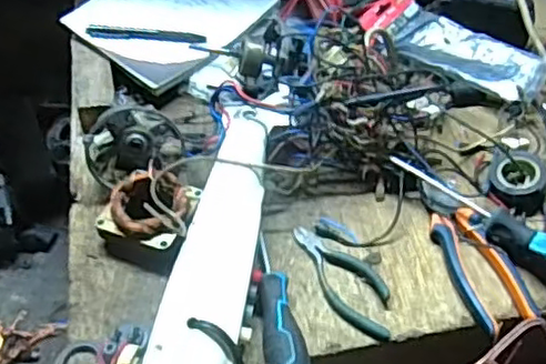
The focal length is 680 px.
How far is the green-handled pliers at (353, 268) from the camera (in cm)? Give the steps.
Opposite edges: (296, 229), (391, 340)
Physical span across the view ≈ 13.2 cm
Span in pixels = sqrt((391 - 296)^2 + (340 - 229)^2) = 146 px
Depth = focal length * physical span / span in pixels = 680 * 13.2 / 146 = 61.5 cm
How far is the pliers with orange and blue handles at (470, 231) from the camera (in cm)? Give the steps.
Opposite edges: (442, 191), (523, 320)
Physical span across the view ≈ 14.3 cm
Span in pixels = sqrt((523 - 442)^2 + (320 - 191)^2) = 152 px
Depth = focal length * physical span / span in pixels = 680 * 14.3 / 152 = 64.0 cm
